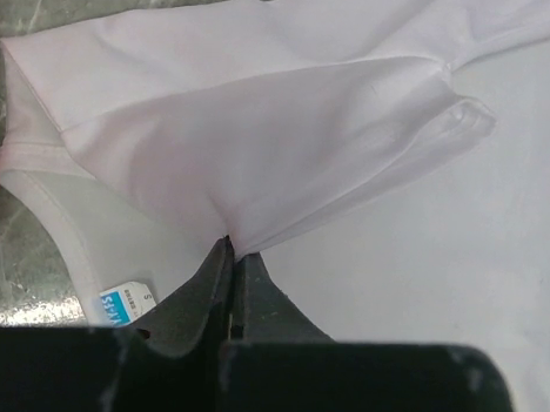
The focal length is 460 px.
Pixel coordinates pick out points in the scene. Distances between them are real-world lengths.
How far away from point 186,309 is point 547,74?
0.32m

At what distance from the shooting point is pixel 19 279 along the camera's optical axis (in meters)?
0.24

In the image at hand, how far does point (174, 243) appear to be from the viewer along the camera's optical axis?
0.858ft

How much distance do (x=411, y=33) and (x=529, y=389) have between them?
27.1cm

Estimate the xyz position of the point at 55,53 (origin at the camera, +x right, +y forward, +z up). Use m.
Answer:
(-0.111, 0.227, 0.078)

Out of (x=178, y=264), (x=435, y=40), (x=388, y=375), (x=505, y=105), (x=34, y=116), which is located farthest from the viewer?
(x=505, y=105)

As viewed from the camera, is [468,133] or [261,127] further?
[468,133]

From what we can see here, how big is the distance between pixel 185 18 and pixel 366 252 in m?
0.18

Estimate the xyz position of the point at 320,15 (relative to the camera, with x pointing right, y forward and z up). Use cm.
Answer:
(2.6, 26.6, 11.1)

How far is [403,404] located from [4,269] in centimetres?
25.7

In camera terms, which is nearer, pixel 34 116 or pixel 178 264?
pixel 34 116

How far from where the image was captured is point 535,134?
319 mm

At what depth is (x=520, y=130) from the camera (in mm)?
315

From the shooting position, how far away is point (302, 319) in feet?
0.28

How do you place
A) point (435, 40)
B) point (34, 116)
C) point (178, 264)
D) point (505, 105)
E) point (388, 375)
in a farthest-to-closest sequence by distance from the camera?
point (505, 105) > point (435, 40) > point (178, 264) > point (34, 116) > point (388, 375)

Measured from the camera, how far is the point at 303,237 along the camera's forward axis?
0.28 metres

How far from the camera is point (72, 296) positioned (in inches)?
9.82

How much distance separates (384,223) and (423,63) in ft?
0.34

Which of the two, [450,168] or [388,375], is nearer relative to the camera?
[388,375]

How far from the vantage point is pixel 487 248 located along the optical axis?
1.050ft

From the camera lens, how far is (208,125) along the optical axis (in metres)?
0.26

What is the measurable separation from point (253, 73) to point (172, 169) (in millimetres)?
71

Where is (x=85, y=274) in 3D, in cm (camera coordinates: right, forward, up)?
(-10.4, 24.8, -3.7)
